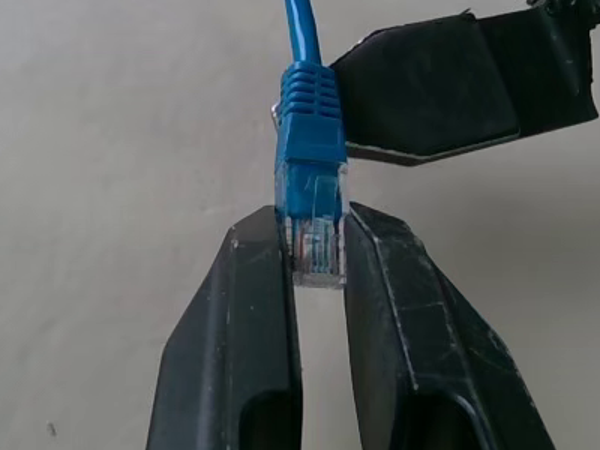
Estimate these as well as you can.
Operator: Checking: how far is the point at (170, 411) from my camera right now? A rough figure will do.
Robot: Depth: 64 millimeters.
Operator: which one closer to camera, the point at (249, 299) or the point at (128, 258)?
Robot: The point at (249, 299) is nearer the lens.
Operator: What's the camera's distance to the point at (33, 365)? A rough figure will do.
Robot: Depth: 103 millimeters.
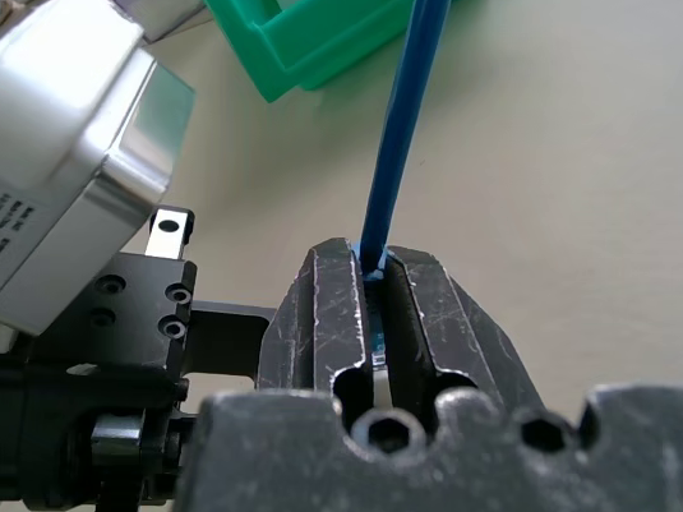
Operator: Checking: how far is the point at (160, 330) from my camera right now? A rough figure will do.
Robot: Depth: 105 millimeters.
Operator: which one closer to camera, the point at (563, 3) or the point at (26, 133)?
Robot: The point at (26, 133) is nearer the lens.
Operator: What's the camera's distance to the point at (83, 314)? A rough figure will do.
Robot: Depth: 99 millimeters.
